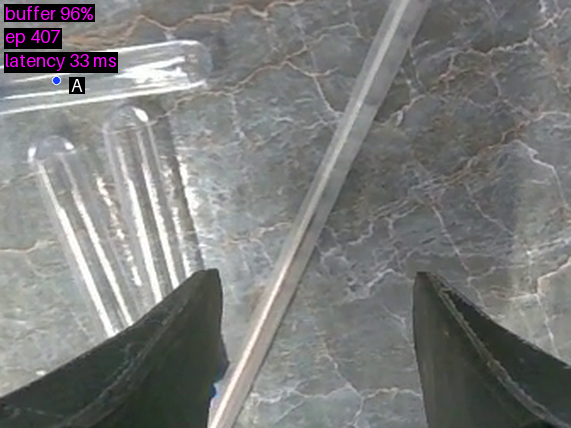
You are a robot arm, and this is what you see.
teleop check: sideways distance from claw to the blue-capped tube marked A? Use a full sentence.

The side offset from the fingertips to the blue-capped tube marked A works out to 7.1 cm left.

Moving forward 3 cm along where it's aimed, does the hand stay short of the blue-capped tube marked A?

yes

